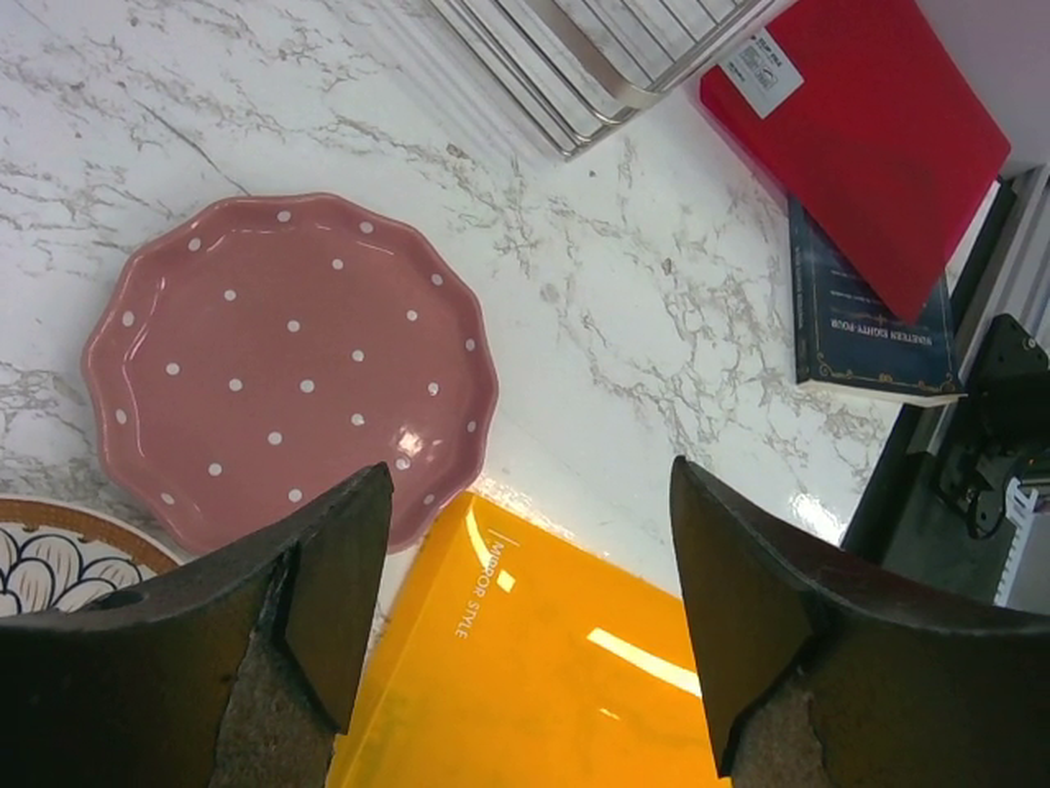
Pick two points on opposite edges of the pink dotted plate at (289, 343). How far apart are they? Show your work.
True size ≈ 19.5 cm
Edge pixels: (84, 372), (494, 372)
Size in pixels = 494 − 84 = 410 px
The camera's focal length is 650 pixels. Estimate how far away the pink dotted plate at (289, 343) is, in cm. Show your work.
Depth = focal length × true size ÷ size in pixels = 650 × 19.5 ÷ 410 = 30.9 cm
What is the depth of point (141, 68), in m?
0.342
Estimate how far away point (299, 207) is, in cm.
33.9
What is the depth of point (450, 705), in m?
0.338
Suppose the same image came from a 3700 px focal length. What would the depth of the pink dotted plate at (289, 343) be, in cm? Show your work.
Depth = focal length × true size ÷ size in pixels = 3700 × 19.5 ÷ 410 = 176.0 cm
